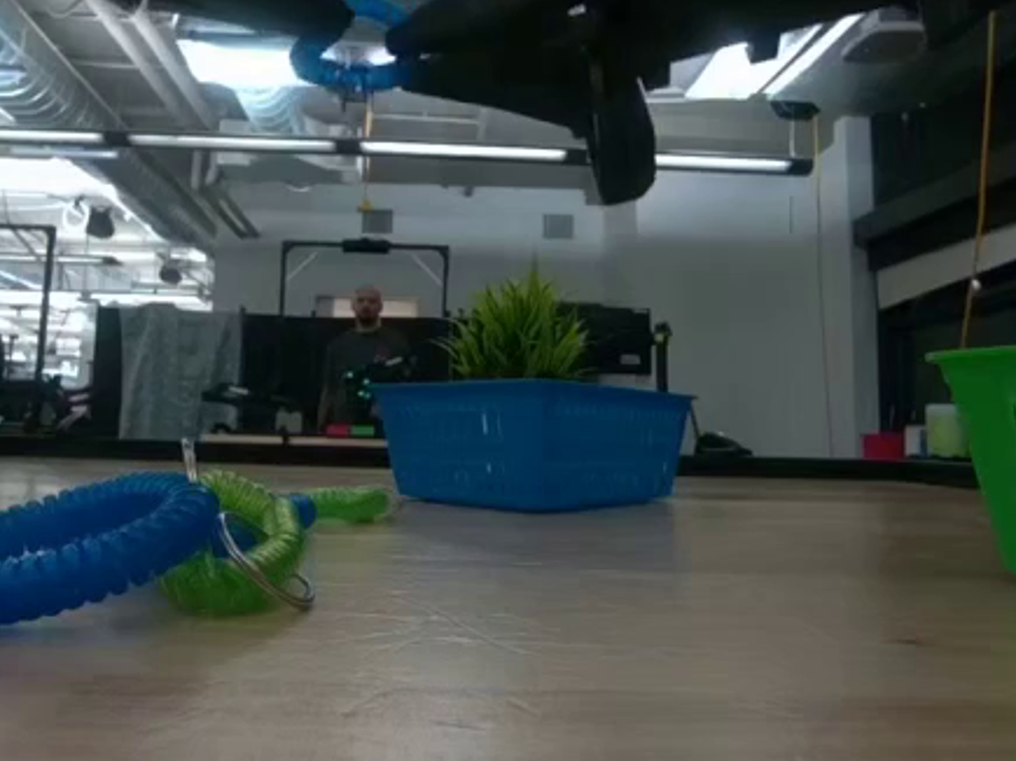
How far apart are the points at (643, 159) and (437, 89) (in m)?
0.097
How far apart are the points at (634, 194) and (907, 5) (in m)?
0.139
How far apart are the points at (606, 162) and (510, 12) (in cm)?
8.9
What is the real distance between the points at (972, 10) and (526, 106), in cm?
15.7
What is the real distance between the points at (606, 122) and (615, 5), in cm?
7.5
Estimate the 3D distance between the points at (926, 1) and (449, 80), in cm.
18.3
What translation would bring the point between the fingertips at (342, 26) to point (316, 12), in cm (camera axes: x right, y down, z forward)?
-0.8, 0.1, -1.5
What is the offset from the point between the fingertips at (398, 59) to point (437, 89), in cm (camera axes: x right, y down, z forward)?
1.6, 1.1, 0.3
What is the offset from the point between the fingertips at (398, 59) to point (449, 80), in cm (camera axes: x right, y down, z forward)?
2.1, 0.9, -0.1
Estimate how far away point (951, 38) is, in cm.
28.2
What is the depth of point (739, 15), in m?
0.277
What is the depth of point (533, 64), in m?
0.314
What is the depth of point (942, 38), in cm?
28.4
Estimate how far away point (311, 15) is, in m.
0.298
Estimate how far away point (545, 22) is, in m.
0.274
